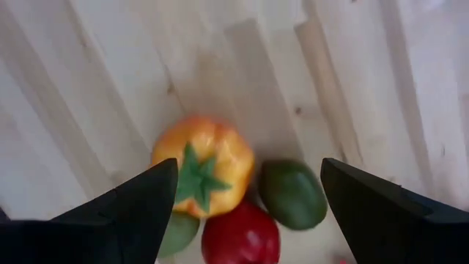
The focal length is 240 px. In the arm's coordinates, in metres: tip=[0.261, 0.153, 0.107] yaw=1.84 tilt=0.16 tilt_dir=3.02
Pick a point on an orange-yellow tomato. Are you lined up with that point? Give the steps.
Orange-yellow tomato: at (215, 140)
Where the gripper would land: (237, 123)
Error right in the image ≈ -0.019 m
Error up in the image ≈ -0.003 m
Image right, in the arm's axes = (cos(yaw), sin(yaw)) = (cos(1.84), sin(1.84)) = (-0.266, 0.964)
Image up, in the arm's axes = (-sin(yaw), cos(yaw)) = (-0.964, -0.266)
Move = error right × image right + error up × image up = -0.019 × (-0.266, 0.964) + (-0.003) × (-0.964, -0.266) = (0.008, -0.018) m
Goal = tip + move = (0.261, 0.153) + (0.008, -0.018) = (0.269, 0.135) m
Distance to move = √(0.008² + (-0.018)²) = 0.01970 m
Lined up (within 0.02 m)? 0.01970 < 0.02, so yes
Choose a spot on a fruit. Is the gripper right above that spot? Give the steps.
Fruit: at (290, 190)
Where the gripper would land: (237, 123)
Error right in the image ≈ 0.042 m
Error up in the image ≈ -0.051 m
Image right, in the arm's axes = (cos(yaw), sin(yaw)) = (cos(1.84), sin(1.84)) = (-0.266, 0.964)
Image up, in the arm's axes = (-sin(yaw), cos(yaw)) = (-0.964, -0.266)
Move = error right × image right + error up × image up = 0.042 × (-0.266, 0.964) + (-0.051) × (-0.964, -0.266) = (0.038, 0.054) m
Goal = tip + move = (0.261, 0.153) + (0.038, 0.054) = (0.299, 0.207) m
Distance to move = √(0.038² + 0.054²) = 0.066 m
Lined up (within 0.02 m)? 0.066 ≥ 0.02, so no
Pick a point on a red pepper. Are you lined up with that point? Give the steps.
Red pepper: at (242, 235)
Where the gripper would land: (237, 123)
Error right in the image ≈ 0.000 m
Error up in the image ≈ -0.079 m
Image right, in the arm's axes = (cos(yaw), sin(yaw)) = (cos(1.84), sin(1.84)) = (-0.266, 0.964)
Image up, in the arm's axes = (-sin(yaw), cos(yaw)) = (-0.964, -0.266)
Move = error right × image right + error up × image up = 0.000 × (-0.266, 0.964) + (-0.079) × (-0.964, -0.266) = (0.076, 0.021) m
Goal = tip + move = (0.261, 0.153) + (0.076, 0.021) = (0.337, 0.174) m
Distance to move = √(0.076² + 0.021²) = 0.079 m
Lined up (within 0.02 m)? 0.079 ≥ 0.02, so no
